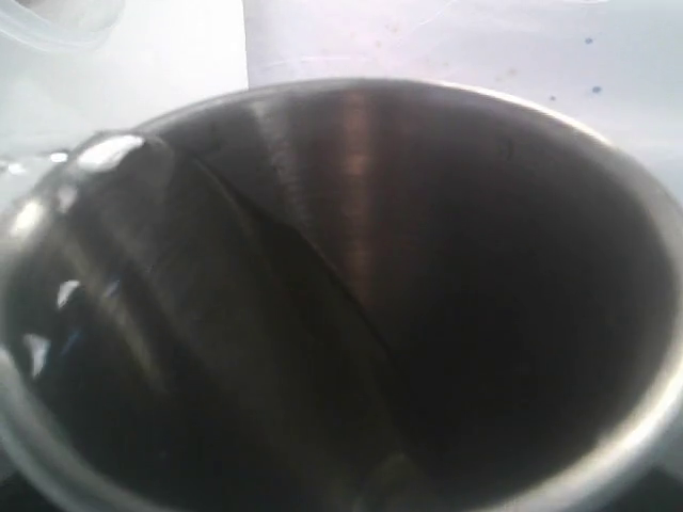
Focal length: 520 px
Q1. How far is the surface at (351, 24) from the surface at (658, 22)?
1) 350 mm 2) 673 mm
A1. 1

Q2. Say whether the surface at (432, 65) is located less than 1200 mm from the camera that shot this.
1) Yes 2) No
A2. 1

Q3. Tell me the distance from the viewpoint to the surface at (658, 22).
1) 169 mm 2) 295 mm 3) 906 mm 4) 517 mm
A3. 4

Q4. What's the distance from my viewpoint to the surface at (510, 18)?
1) 1112 mm 2) 314 mm 3) 167 mm 4) 590 mm
A4. 4

Q5. Estimate the true distance between the surface at (366, 42) and the surface at (432, 65).
1) 104 mm 2) 20 mm 3) 60 mm 4) 35 mm
A5. 1

Q6. For the surface at (227, 77) and the surface at (123, 69), whose distance to the camera is larger?
1) the surface at (227, 77) 2) the surface at (123, 69)
A6. 1

Q7. I want to know how far the surface at (366, 42) is from the camera.
1) 156 mm 2) 668 mm 3) 322 mm
A7. 2

